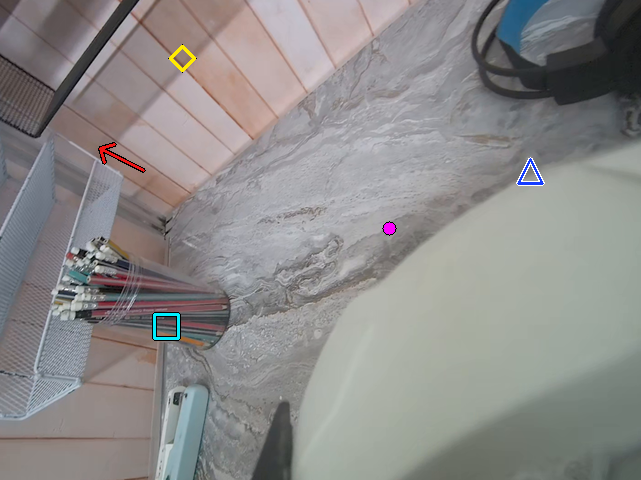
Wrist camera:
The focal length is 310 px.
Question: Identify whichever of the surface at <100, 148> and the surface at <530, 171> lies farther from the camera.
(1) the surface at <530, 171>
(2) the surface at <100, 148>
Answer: (2)

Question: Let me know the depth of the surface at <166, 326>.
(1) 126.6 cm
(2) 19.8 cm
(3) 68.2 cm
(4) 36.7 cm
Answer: (4)

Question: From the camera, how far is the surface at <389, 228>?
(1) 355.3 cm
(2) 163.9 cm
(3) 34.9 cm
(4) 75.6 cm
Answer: (3)

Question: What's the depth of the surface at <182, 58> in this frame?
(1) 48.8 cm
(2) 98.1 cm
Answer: (1)

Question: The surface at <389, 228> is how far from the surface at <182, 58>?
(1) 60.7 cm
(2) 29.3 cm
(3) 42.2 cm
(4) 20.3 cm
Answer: (3)

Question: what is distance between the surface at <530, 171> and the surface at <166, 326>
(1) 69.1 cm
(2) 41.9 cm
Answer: (2)

